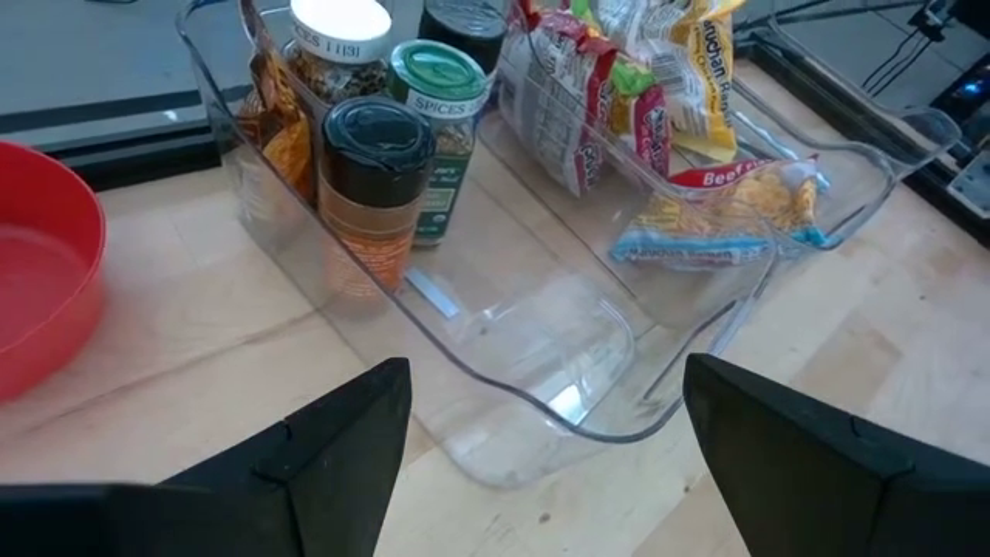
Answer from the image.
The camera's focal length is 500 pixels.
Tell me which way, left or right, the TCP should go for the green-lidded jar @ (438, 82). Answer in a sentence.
In this image, the green-lidded jar @ (438, 82) sits on the gripper's left.
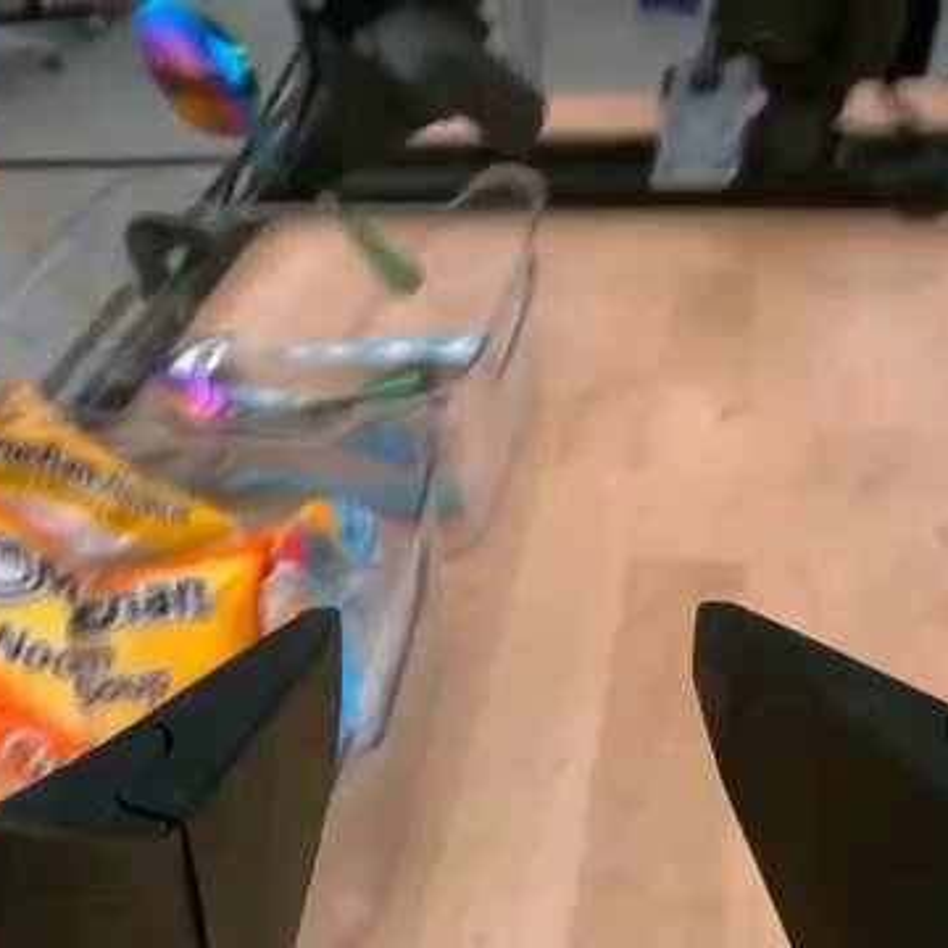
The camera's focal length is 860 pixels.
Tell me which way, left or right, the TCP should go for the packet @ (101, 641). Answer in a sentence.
In this image, the packet @ (101, 641) sits on the gripper's left.
